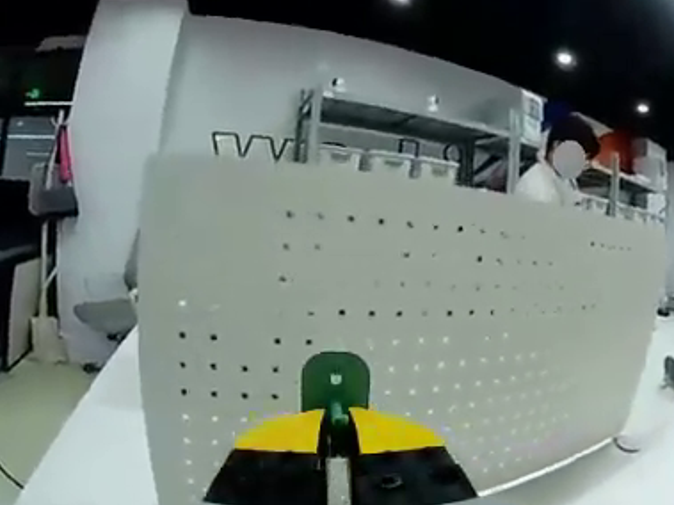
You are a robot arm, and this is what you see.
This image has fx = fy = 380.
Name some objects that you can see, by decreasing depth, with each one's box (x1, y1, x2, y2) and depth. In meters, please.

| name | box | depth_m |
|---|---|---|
| white storage bin | [414, 156, 459, 183] | 2.352 |
| white storage bin | [361, 149, 416, 178] | 2.254 |
| white storage bin | [318, 144, 363, 171] | 2.219 |
| metal shelving unit | [293, 87, 663, 217] | 2.079 |
| gray chair | [75, 238, 139, 341] | 1.755 |

